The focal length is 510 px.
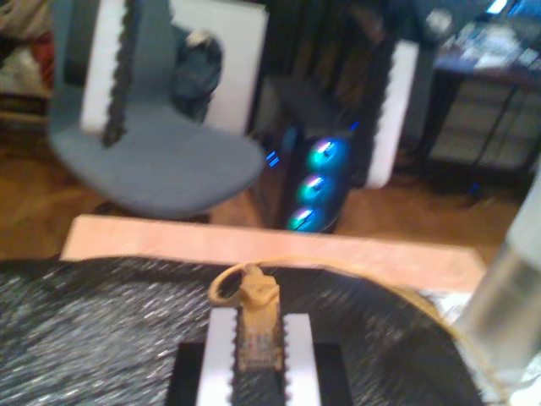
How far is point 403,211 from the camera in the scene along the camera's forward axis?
2.357 m

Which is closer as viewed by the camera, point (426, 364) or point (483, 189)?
point (426, 364)

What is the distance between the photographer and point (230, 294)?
521 millimetres

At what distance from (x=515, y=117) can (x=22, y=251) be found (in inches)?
86.77

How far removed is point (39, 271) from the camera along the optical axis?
0.490 metres

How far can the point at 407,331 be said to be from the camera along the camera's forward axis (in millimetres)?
538

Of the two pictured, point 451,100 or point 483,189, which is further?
point 483,189

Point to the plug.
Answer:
(255, 331)

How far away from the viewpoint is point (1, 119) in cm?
215.8

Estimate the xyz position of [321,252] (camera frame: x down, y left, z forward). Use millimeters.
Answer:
(66, -73, 747)

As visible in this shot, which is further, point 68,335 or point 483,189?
point 483,189

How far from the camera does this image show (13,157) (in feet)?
6.767

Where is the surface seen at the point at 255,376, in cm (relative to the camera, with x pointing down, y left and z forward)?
(14.8, 1.4, 45.3)

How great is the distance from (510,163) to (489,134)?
230 millimetres

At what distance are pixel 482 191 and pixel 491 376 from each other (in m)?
2.279

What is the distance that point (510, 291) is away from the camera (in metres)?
0.567

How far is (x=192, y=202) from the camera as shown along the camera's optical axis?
1274 mm

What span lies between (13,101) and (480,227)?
2049 millimetres
